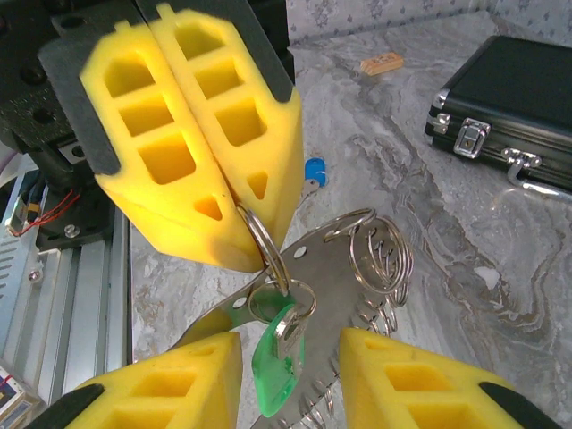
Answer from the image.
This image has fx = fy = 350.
jaws-to-black case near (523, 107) translation ... 23.1 centimetres to the right, 2.3 centimetres up, 28.0 centimetres forward
three-part fingertip move to the green key near (273, 364) ... 0.5 centimetres to the left, 1.0 centimetres down, 0.3 centimetres forward
required lateral move for the blue key near (315, 170) ... right
remaining stroke from the jaw tips to the blue key near (315, 170) ... 30.0 centimetres
